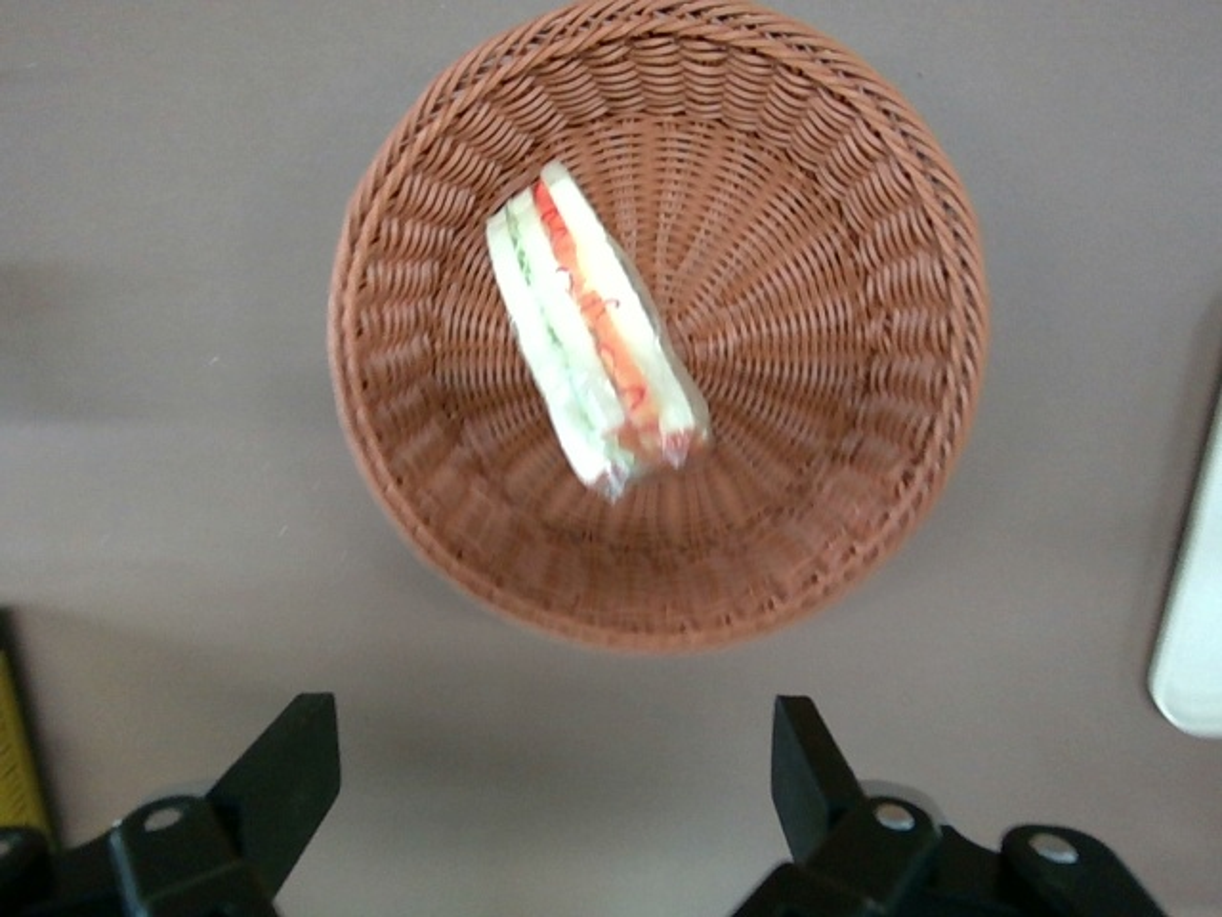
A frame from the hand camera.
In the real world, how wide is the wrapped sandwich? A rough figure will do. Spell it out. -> Fifty-five millimetres.
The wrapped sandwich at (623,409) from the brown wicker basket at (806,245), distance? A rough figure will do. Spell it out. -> One hundred forty-seven millimetres.
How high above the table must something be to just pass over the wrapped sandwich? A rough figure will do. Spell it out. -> One hundred twenty-one millimetres.
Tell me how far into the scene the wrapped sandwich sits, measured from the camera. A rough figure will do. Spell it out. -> Two hundred seventy-four millimetres.
